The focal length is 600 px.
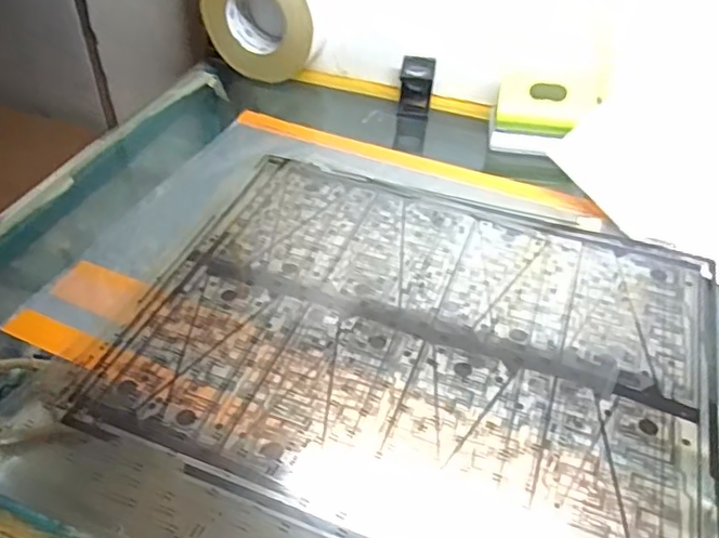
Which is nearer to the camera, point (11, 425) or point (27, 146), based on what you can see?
point (11, 425)

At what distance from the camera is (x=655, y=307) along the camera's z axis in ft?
1.671

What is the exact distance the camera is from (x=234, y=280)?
506mm

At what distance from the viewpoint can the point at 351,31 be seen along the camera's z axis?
0.782 metres

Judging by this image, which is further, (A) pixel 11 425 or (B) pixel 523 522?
(A) pixel 11 425

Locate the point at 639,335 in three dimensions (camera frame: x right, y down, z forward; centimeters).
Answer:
(21.8, 5.4, 48.5)

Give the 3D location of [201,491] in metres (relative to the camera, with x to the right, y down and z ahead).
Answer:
(-0.098, 0.138, 0.356)

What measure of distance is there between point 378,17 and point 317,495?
1.996 ft

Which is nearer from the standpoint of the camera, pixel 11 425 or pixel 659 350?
pixel 659 350

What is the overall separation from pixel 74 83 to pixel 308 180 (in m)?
0.801

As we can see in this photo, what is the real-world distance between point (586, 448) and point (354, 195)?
323 millimetres

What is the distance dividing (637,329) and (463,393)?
0.529ft

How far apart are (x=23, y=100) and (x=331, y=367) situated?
1.002 metres

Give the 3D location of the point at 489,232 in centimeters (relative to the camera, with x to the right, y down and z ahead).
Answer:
(12.0, -3.2, 57.4)

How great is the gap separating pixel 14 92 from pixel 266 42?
0.623 m

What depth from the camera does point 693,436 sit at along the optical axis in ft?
1.351

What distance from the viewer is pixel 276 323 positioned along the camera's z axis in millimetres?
469

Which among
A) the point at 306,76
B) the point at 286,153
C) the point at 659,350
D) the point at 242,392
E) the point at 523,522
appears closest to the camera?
the point at 523,522

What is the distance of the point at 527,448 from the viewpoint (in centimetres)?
39.6

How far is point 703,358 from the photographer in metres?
0.469

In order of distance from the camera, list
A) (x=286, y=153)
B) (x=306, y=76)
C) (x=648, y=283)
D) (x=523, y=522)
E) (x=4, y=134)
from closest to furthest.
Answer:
(x=523, y=522)
(x=648, y=283)
(x=286, y=153)
(x=306, y=76)
(x=4, y=134)

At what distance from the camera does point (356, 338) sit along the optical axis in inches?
18.20

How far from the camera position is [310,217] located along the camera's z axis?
578 millimetres
